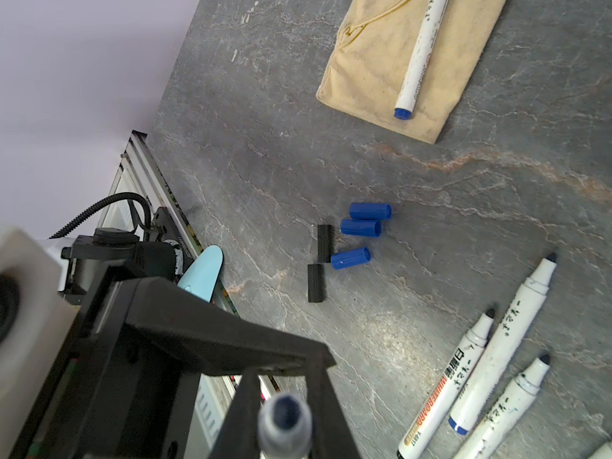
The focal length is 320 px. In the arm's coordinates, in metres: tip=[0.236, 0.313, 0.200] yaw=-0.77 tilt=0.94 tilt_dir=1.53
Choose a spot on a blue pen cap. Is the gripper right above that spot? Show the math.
Blue pen cap: pixel (356, 257)
Where the gripper would land: (451, 313)
Gap right in the image ≈ -0.069 m
Gap up in the image ≈ 0.039 m
Image right, in the arm's axes = (cos(yaw), sin(yaw)) = (cos(-0.77), sin(-0.77)) = (0.718, -0.696)
Image up, in the arm's axes = (-sin(yaw), cos(yaw)) = (0.696, 0.718)
Move = gap right · image right + gap up · image up = -0.069 · (0.718, -0.696) + 0.039 · (0.696, 0.718) = (-0.022, 0.076) m
Goal = tip + move = (0.236, 0.313) + (-0.022, 0.076) = (0.214, 0.389) m
Distance to move = √((-0.022)² + 0.076²) = 0.079 m
Lined up (within 0.02 m)? 0.079 ≥ 0.02, so no
